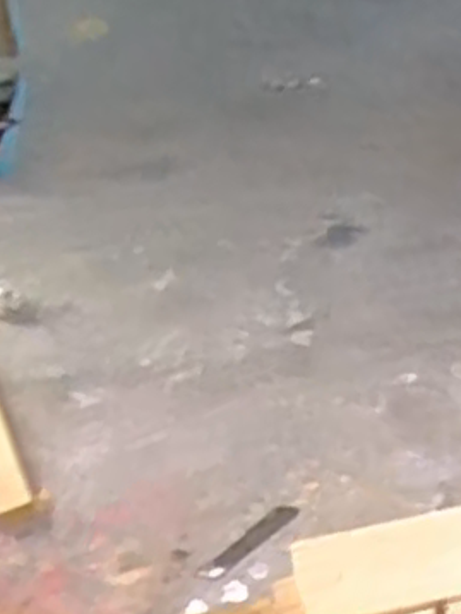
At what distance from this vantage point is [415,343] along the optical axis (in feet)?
3.560

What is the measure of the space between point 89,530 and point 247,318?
322 millimetres

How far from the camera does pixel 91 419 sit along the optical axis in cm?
105.6

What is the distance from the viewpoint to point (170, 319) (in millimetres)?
1177

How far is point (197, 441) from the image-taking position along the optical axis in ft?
3.298

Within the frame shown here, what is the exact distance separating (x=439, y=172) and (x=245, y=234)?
25.0cm

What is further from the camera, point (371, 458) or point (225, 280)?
point (225, 280)

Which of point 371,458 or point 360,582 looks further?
point 371,458

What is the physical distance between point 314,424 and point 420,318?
7.75 inches

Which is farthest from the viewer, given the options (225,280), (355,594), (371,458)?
(225,280)

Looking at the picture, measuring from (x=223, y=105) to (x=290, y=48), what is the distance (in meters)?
0.140

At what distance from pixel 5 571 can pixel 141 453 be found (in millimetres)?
163

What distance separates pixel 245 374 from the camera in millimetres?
1082

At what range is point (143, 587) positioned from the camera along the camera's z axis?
895 mm

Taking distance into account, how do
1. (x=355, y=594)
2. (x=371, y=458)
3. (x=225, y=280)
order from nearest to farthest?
(x=355, y=594) < (x=371, y=458) < (x=225, y=280)

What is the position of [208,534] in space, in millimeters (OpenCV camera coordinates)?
(-19, 198, 927)

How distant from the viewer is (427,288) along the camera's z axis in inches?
45.60

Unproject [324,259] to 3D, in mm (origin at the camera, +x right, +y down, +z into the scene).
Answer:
(108, -53, 1233)

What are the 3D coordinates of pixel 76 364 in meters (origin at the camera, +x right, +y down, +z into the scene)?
(-0.161, 0.061, 1.133)

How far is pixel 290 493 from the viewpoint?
3.115 feet

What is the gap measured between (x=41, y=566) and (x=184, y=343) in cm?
30.8

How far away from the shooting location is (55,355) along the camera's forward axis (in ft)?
3.766

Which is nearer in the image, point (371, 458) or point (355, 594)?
point (355, 594)
